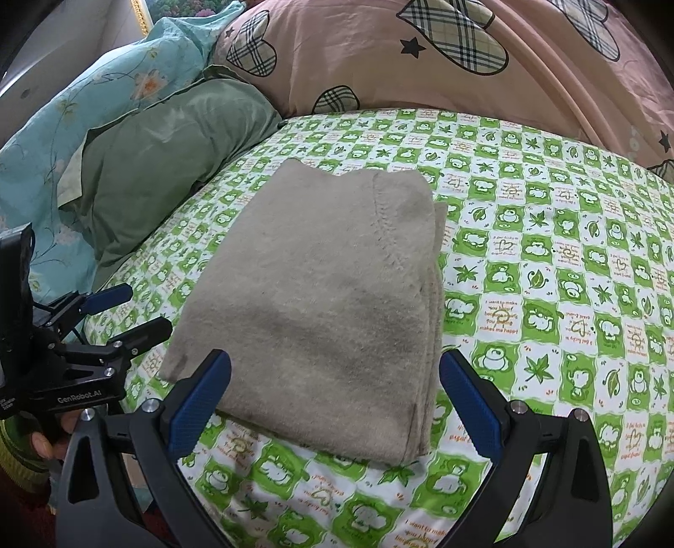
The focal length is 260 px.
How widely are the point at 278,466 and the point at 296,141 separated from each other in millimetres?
528

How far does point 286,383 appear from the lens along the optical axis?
16.3 cm

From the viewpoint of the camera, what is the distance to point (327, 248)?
21.1cm

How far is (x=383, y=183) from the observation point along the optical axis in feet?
0.842

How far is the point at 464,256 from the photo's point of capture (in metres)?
0.246

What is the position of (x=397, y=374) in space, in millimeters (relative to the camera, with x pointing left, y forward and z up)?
(-41, 157, -62)

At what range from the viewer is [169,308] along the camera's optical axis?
29.4 cm

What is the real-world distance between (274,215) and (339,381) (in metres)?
0.172

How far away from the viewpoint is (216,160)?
19.72 inches

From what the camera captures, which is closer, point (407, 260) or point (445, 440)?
point (445, 440)

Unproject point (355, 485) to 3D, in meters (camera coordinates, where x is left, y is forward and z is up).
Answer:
(-0.015, 0.139, -0.145)

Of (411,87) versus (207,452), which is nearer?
(207,452)

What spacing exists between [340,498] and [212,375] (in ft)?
0.436

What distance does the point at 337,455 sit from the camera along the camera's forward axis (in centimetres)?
15.4

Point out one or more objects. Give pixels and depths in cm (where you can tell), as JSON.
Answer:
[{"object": "pink quilt", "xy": [442, 55]}, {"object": "green pillow", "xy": [169, 156], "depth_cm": 41.7}, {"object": "cloth", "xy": [329, 295], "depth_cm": 18.4}]

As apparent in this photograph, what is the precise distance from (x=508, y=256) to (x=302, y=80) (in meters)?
0.543

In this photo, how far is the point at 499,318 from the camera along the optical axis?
0.186m

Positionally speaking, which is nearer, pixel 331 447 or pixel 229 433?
pixel 331 447
